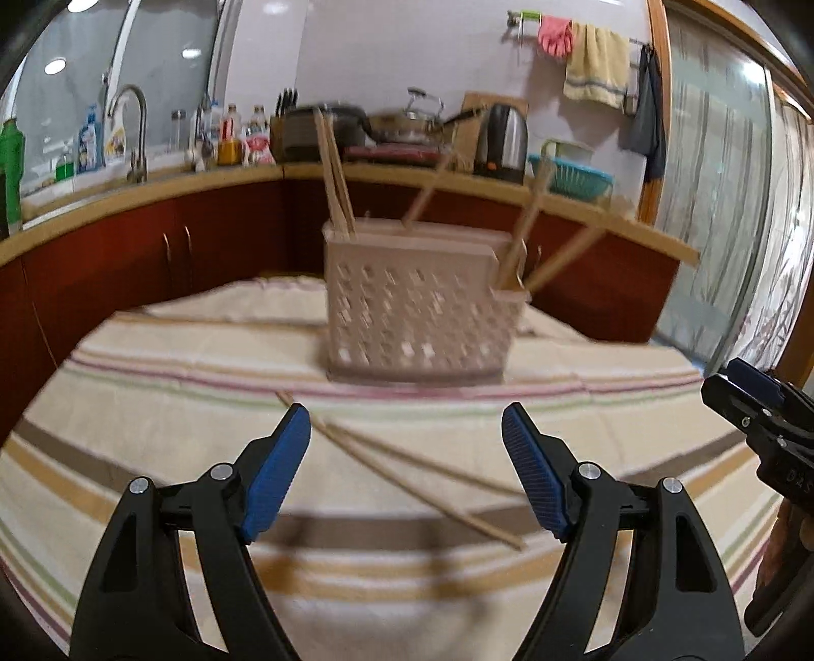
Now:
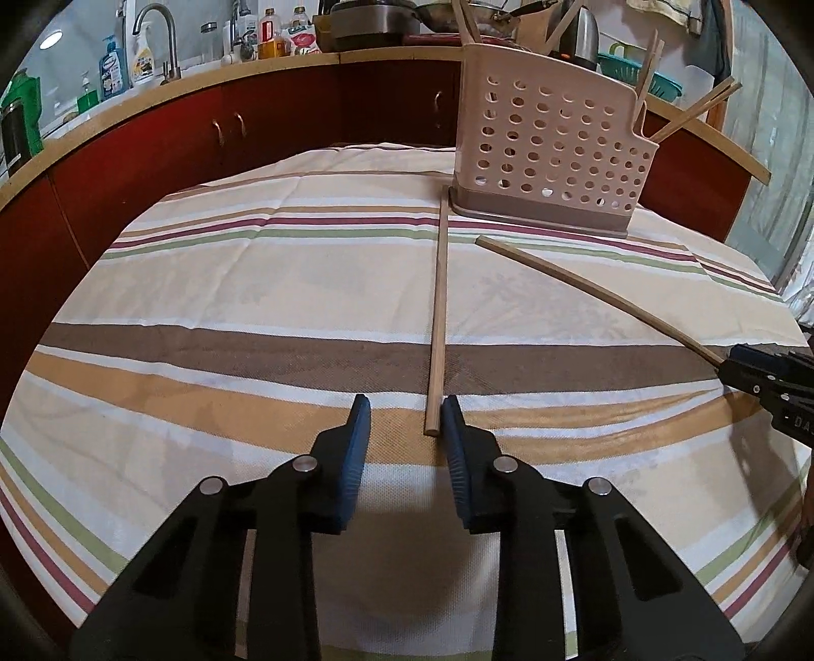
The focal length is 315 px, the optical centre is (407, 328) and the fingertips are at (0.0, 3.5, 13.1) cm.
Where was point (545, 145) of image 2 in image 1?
[397, 321]
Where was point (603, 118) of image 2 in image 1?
[457, 286]
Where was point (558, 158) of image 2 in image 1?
[413, 330]
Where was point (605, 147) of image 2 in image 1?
[462, 312]
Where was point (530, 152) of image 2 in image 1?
[384, 329]
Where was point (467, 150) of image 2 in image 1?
[331, 329]
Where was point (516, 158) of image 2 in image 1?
[371, 336]
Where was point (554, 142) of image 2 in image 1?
[406, 317]
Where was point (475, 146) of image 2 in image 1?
[336, 327]
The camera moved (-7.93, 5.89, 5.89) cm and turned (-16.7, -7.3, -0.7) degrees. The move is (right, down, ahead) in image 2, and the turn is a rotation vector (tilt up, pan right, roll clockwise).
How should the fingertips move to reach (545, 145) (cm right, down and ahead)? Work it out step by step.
Same point in image 1: (397, 321)
Lens distortion: too large to triangulate
Depth by eye: about 19.3 cm
Right of the camera: about 10.5 cm
Down from the camera: about -14.0 cm
Offset = (right, down, depth) - fingertips = (10.5, -14.0, 19.3) - (0.0, 3.5, 13.1) = (10.5, -17.5, 6.2) cm
If I closed now, would that point be between the fingertips? no
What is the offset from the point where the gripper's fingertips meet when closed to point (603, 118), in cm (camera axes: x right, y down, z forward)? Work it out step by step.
Same point in image 1: (457, 286)
Lens distortion: too large to triangulate
Depth by eye: about 16.5 cm
Right of the camera: about 15.0 cm
Down from the camera: about -16.1 cm
Offset = (right, down, depth) - fingertips = (15.0, -16.1, 16.5) - (0.0, 3.5, 13.1) = (15.0, -19.6, 3.4) cm
If I closed now, would that point be between the fingertips? no
